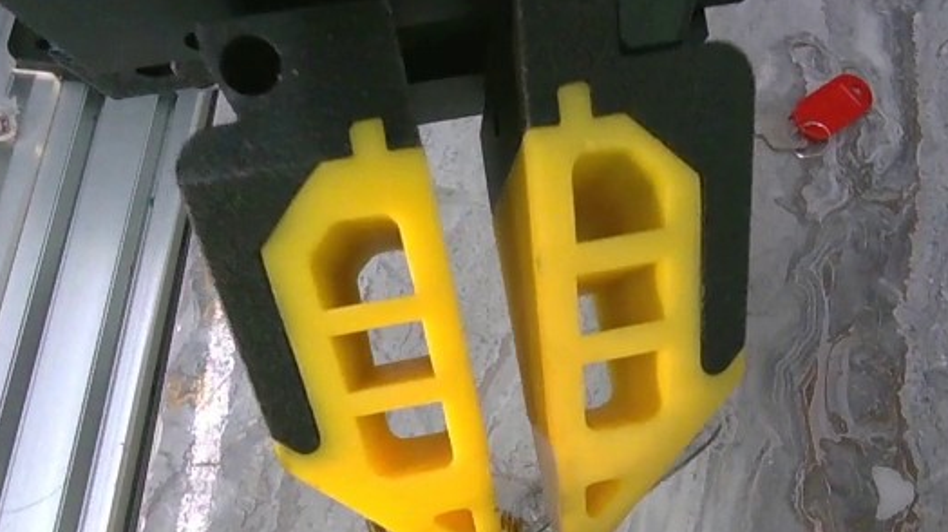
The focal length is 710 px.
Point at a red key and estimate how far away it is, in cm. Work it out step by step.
Location: (845, 96)
Endpoints: (820, 87), (846, 126)
Apparent size = sqrt((846 - 820)^2 + (126 - 87)^2) = 47 px
Actual size ≈ 2.2 cm
Distance from the camera = focal length * actual size / apparent size = 710 * 2.2 / 47 = 33.2 cm
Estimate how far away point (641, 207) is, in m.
0.085
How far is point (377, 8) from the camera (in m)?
0.074
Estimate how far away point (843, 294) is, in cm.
31.0
